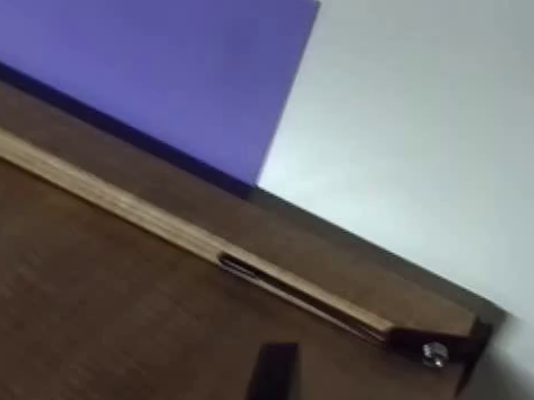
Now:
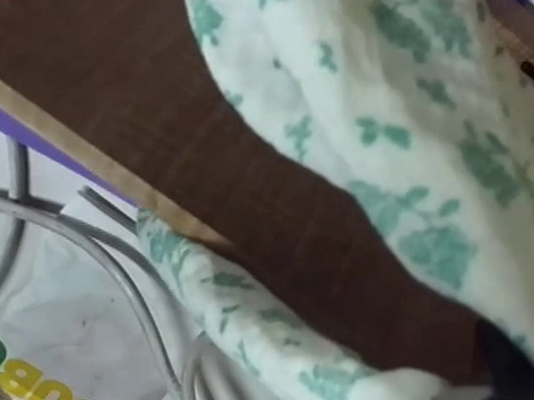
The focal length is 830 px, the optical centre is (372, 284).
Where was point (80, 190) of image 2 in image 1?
out of view
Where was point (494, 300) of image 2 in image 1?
moved
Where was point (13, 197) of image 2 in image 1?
out of view
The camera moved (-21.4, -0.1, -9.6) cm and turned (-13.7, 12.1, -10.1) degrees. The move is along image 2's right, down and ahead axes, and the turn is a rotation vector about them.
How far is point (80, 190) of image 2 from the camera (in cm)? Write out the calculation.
In image 1: out of view, so can't triangulate
Depth ≈ 51.1 cm
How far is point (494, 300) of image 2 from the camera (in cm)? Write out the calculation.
In image 1: it moved, so can't triangulate
Depth ≈ 15.7 cm
